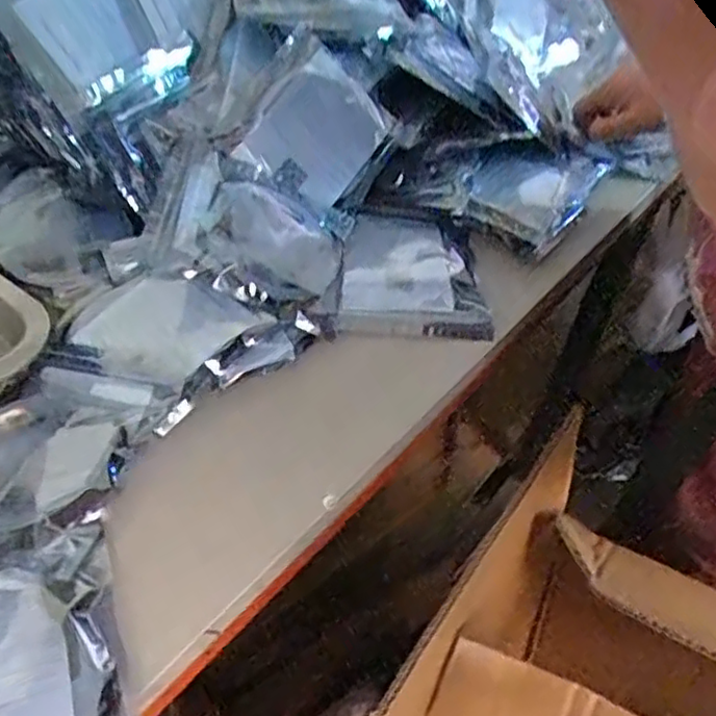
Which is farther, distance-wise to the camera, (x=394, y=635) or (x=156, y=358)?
(x=394, y=635)

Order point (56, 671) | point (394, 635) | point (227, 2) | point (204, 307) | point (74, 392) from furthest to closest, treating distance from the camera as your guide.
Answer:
point (394, 635) > point (227, 2) > point (204, 307) > point (74, 392) > point (56, 671)

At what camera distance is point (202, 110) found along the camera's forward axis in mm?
524

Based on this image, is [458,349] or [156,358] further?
[458,349]

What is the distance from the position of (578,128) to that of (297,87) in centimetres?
33.5

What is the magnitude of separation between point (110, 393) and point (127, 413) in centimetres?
2.0

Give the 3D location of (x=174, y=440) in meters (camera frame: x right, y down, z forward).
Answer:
(-0.113, 0.051, 0.424)

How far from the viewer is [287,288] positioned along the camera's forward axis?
0.49 meters

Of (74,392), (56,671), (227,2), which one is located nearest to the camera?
(56,671)

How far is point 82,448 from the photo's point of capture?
0.40 m

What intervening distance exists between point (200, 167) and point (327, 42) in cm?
16.3

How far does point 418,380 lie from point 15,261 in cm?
31.1

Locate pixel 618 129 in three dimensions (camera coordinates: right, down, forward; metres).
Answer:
(0.273, -0.239, 0.725)

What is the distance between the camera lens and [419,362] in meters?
0.50

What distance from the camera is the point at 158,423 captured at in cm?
41.9

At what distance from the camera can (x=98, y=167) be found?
525 mm

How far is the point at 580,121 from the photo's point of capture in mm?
718

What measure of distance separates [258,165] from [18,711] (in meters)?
0.38

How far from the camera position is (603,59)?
3.014 feet

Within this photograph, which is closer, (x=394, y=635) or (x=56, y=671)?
(x=56, y=671)

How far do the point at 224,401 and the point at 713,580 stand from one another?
467 mm

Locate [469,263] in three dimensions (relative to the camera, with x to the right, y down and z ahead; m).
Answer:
(0.094, -0.079, 0.581)

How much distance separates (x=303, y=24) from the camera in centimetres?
55.4
